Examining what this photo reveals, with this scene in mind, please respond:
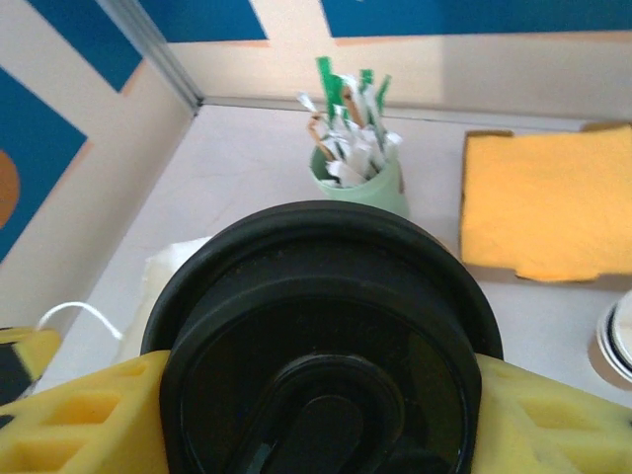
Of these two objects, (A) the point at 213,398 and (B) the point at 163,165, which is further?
(B) the point at 163,165

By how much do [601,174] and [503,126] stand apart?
0.177m

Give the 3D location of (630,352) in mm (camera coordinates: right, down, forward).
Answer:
(262, 95, 318)

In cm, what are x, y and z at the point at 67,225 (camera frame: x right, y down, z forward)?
(-46.2, -2.1, 72.0)

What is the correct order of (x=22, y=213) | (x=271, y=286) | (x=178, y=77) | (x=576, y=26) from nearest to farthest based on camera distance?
(x=271, y=286)
(x=576, y=26)
(x=22, y=213)
(x=178, y=77)

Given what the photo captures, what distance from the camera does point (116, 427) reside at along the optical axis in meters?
0.064

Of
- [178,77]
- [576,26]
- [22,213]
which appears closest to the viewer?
[576,26]

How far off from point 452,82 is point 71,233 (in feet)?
2.404

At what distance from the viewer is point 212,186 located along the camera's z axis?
0.744 metres

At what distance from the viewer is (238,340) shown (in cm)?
7.5

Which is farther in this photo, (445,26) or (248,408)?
(445,26)

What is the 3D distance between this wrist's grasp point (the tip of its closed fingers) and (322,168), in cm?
42.4

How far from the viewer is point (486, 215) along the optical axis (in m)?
0.503

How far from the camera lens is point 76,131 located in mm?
702

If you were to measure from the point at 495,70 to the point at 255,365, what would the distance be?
63.0 cm

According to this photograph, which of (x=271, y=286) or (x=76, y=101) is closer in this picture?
(x=271, y=286)

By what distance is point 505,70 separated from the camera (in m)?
0.564

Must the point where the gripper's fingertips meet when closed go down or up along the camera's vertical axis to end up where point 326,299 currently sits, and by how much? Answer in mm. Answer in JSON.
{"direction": "up", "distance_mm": 22}

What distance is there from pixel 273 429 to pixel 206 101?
0.935 metres

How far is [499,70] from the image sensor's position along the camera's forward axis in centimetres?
56.8

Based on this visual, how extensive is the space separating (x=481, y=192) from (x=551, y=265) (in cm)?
12.6

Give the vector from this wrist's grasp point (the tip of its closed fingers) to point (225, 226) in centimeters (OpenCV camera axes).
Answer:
(-15.8, -5.2, 59.4)

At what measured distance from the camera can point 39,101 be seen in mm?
638

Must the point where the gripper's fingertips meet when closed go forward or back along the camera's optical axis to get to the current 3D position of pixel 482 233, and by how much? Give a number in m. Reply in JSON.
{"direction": "forward", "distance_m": 0.401}

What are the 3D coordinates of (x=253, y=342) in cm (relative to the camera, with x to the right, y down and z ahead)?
(-1.2, 2.0, 7.5)

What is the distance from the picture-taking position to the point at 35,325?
70.2 centimetres

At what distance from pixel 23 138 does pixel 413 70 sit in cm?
64.6
